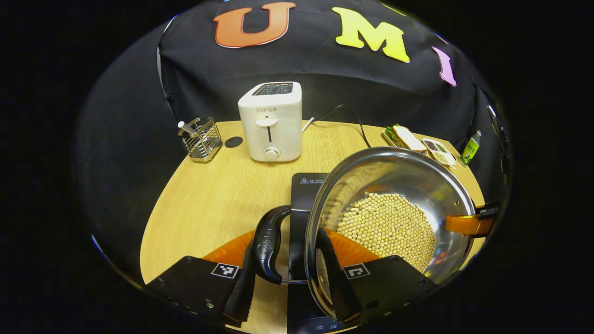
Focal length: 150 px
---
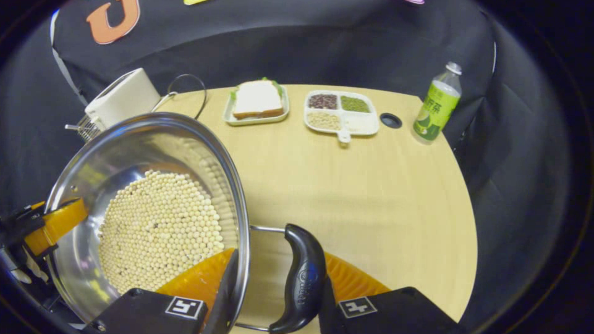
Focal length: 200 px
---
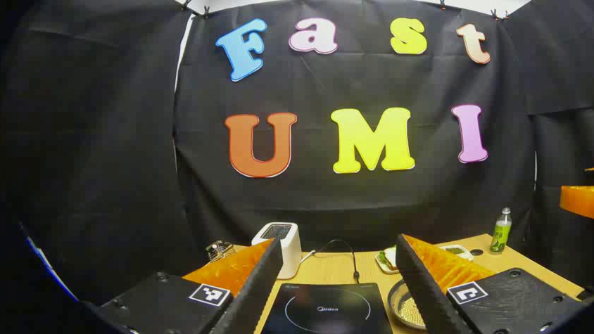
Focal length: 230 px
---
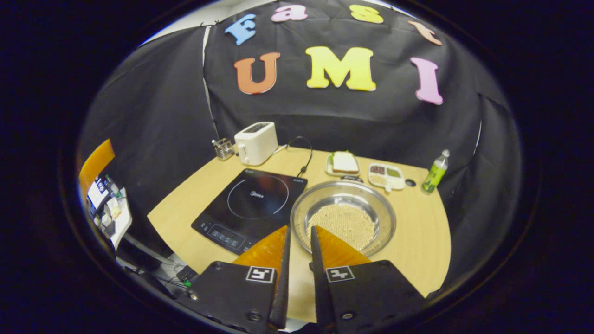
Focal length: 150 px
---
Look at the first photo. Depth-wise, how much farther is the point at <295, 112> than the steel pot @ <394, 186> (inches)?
1.8 in
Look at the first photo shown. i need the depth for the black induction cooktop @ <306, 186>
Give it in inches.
8.8 in
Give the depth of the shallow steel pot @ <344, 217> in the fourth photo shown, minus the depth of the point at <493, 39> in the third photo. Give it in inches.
-7.6 in
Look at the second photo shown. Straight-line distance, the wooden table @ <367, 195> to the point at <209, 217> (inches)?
9.4 in
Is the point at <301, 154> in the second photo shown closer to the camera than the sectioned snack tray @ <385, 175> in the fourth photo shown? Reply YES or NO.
YES
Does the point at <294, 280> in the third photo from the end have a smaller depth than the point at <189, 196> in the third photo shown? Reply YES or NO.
YES
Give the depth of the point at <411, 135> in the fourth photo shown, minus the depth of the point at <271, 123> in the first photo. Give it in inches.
15.1 in
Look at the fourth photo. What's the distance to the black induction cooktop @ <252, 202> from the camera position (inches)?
16.7 in
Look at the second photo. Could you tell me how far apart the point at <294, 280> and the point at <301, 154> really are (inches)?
11.4 in
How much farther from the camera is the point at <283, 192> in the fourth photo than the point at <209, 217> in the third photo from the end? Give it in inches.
10.9 in
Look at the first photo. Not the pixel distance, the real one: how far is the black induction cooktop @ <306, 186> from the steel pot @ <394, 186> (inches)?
5.7 in
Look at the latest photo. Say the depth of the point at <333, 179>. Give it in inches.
23.3 in
